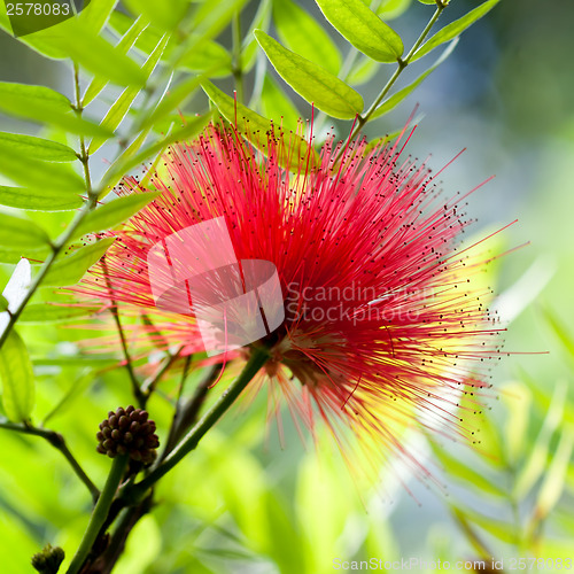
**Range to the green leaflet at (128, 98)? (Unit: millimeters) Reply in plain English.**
Looks like 140 mm.

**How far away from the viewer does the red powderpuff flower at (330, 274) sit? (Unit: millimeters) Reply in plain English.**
161 mm, roughly.

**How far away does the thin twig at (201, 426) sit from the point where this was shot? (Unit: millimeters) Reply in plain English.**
About 147 mm from the camera.

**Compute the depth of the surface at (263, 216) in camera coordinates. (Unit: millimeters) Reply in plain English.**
The surface at (263, 216) sits about 158 mm away.

